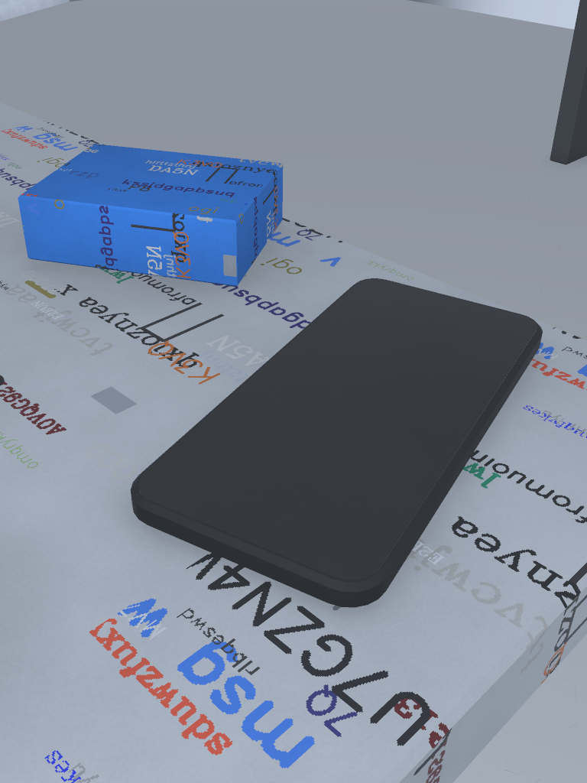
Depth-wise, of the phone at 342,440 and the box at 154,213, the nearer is the phone.
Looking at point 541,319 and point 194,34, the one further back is point 194,34.
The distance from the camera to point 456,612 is 0.196 metres.
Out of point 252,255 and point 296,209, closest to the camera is point 252,255.
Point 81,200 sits 0.327 metres from the camera.
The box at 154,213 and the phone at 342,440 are 0.134 metres apart.
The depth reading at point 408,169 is 2.687 metres.
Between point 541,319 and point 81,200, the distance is 1.688 metres.
